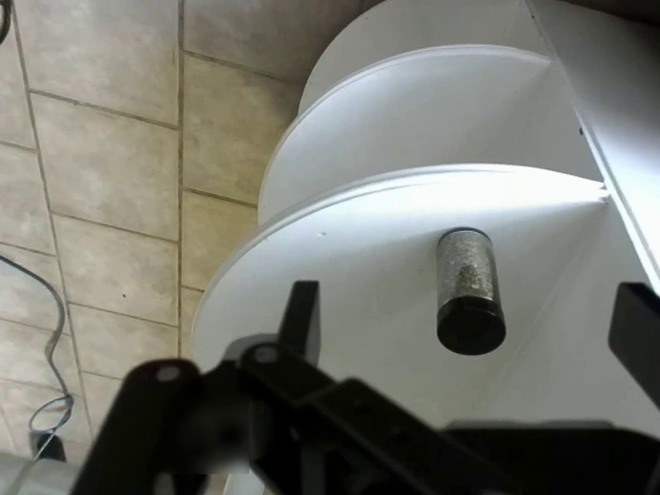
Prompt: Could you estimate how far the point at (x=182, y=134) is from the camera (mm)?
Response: 1162 millimetres.

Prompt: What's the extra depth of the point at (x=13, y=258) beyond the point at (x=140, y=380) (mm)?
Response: 1388 millimetres.

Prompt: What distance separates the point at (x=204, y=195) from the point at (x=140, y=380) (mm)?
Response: 1182 millimetres.

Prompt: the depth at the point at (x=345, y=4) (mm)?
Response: 941 millimetres.

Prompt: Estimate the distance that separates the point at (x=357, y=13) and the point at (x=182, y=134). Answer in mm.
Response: 449 millimetres.

